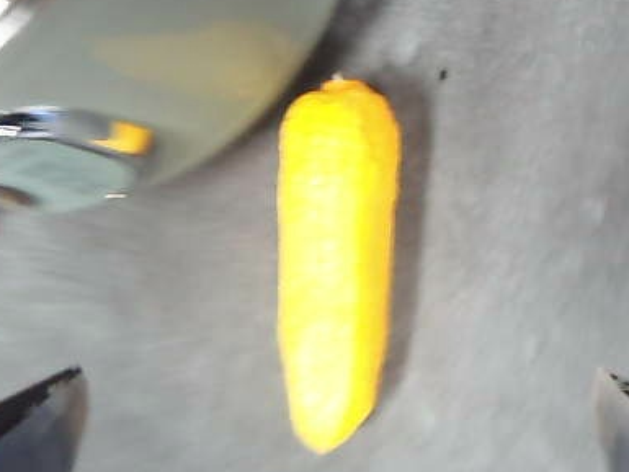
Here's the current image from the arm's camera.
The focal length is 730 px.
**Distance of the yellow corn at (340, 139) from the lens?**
10.3 in

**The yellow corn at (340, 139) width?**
1.6 in

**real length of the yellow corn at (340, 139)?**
5.4 in

